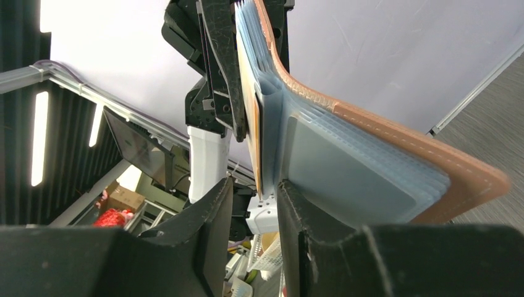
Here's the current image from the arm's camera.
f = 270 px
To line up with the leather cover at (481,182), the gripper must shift right.
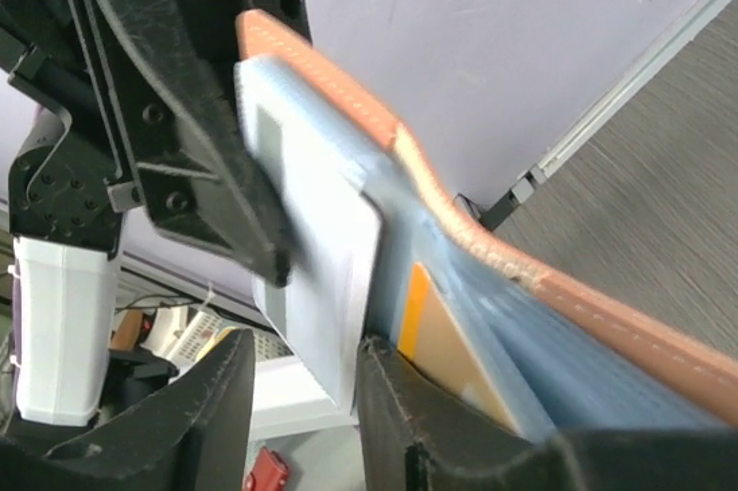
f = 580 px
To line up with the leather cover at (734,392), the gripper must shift right.
